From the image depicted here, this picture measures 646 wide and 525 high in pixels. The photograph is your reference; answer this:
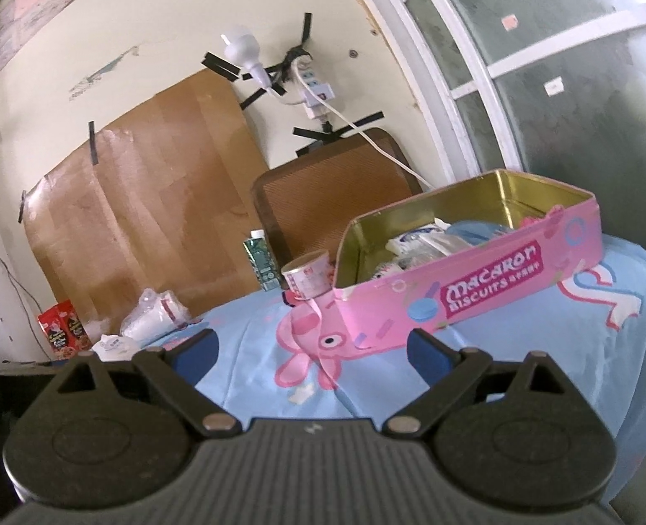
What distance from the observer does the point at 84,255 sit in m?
0.664

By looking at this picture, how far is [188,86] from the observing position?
23.68 inches

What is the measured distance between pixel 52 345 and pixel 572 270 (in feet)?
3.198

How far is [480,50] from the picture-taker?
1.292ft

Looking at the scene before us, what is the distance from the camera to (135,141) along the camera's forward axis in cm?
61.4

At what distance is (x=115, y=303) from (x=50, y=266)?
25.9cm

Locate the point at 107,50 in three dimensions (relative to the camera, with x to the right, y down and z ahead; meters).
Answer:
(-0.576, -0.574, 0.546)

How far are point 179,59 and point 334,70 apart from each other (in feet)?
1.262

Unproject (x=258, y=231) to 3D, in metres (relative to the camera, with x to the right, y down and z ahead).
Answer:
(-0.138, -0.066, 0.657)

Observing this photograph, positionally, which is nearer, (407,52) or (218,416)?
(218,416)

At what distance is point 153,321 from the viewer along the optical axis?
59.6cm

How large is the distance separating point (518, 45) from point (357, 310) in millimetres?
449

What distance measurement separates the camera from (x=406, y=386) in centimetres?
22.8

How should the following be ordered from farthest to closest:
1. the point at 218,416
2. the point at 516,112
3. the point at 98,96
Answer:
1. the point at 98,96
2. the point at 516,112
3. the point at 218,416

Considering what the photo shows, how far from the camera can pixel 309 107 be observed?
621 mm

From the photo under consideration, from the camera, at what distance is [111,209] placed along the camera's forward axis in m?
0.647

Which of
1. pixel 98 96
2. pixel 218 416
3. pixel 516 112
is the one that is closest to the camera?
pixel 218 416

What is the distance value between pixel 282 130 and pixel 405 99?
12.28 inches

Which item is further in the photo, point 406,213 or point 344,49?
point 344,49

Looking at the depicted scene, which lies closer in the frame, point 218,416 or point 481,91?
point 218,416

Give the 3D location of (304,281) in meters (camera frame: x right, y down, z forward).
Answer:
(-0.028, 0.029, 0.478)

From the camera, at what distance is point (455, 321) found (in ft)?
0.893

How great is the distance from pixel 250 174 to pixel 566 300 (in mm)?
636
